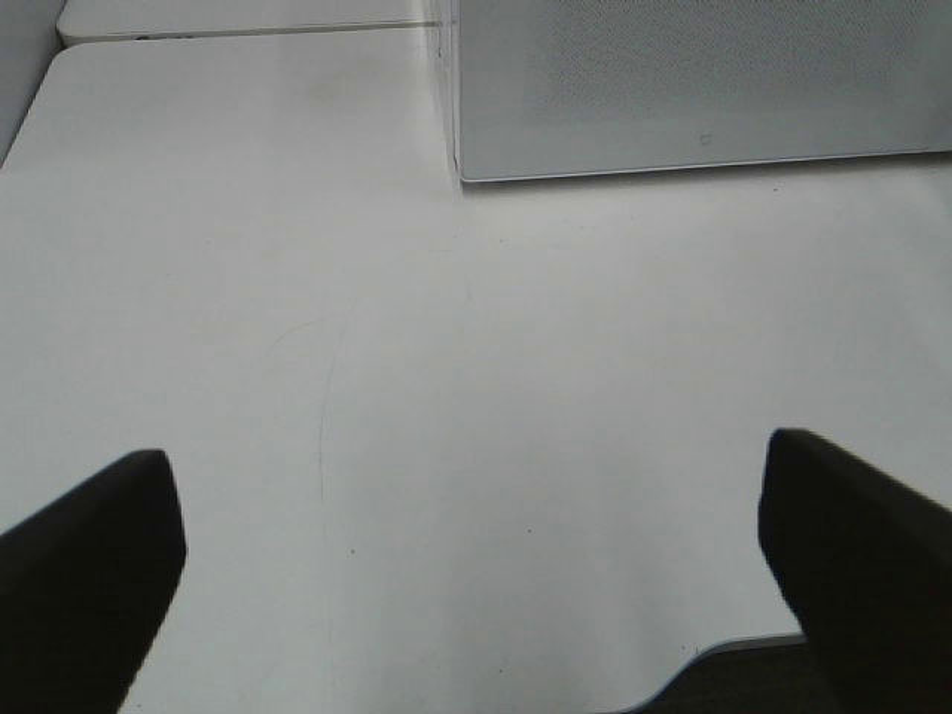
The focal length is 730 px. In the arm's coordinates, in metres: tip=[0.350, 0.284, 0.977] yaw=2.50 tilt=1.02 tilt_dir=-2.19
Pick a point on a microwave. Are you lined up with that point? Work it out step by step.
Microwave: pixel (563, 88)
Spot straight below the gripper: below the image
Offset right in the image ≈ 0.057 m
Offset up in the image ≈ 0.370 m
Image right, in the arm's axes = (cos(yaw), sin(yaw)) = (cos(2.50), sin(2.50)) = (-0.801, 0.598)
Image up, in the arm's axes = (-sin(yaw), cos(yaw)) = (-0.598, -0.801)
Move = offset right × image right + offset up × image up = 0.057 × (-0.801, 0.598) + 0.370 × (-0.598, -0.801) = (-0.267, -0.262) m
Target = tip + move = (0.350, 0.284) + (-0.267, -0.262) = (0.083, 0.022) m
Distance to move = √((-0.267)² + (-0.262)²) = 0.374 m
Lined up (within 0.02 m)? 0.374 ≥ 0.02, so no
